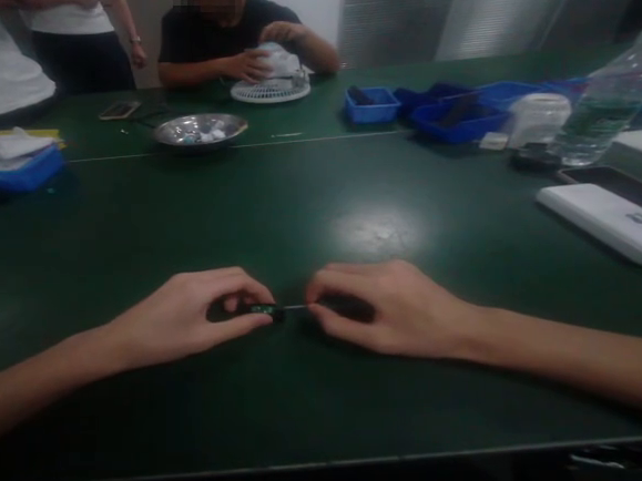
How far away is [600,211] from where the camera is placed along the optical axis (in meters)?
0.48

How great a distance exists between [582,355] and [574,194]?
0.31 metres

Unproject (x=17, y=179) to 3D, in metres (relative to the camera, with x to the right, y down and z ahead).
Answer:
(-0.535, -0.138, 0.499)

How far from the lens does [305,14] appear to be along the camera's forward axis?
2.92 meters

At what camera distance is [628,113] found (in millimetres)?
556

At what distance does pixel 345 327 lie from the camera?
0.998 feet

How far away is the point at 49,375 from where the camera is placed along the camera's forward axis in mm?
230

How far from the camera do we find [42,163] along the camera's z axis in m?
0.53

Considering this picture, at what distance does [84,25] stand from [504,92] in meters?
1.70

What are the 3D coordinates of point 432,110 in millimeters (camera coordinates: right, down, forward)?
(213, -337, 684)

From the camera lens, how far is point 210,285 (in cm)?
29.4

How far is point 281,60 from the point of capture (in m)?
0.80

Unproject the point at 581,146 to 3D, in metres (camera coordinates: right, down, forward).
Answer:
(0.387, -0.196, 0.598)

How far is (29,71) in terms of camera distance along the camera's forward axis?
0.75 m

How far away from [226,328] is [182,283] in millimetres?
62
